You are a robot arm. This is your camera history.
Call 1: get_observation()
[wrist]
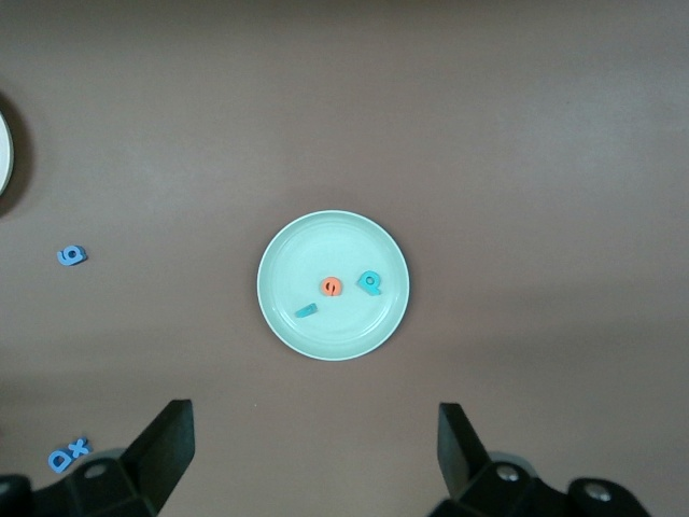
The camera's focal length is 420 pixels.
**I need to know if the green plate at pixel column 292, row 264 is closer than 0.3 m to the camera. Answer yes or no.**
No

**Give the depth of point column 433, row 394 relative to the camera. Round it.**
Approx. 0.58 m

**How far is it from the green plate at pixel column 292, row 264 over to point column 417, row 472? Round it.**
Approx. 0.35 m

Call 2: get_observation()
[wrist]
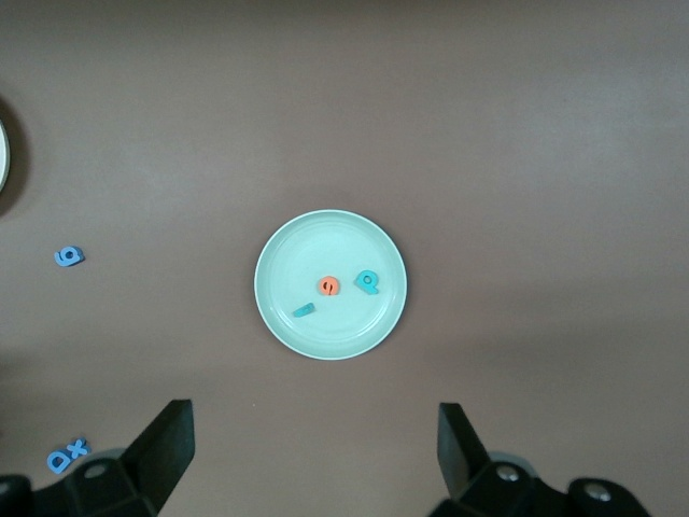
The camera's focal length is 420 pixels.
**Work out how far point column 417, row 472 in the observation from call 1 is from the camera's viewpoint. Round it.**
Approx. 0.60 m

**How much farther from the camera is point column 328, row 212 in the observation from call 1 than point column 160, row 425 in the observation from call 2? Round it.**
0.40 m

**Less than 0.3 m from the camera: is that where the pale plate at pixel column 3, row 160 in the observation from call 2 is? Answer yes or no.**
No

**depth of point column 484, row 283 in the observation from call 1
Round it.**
Approx. 0.57 m

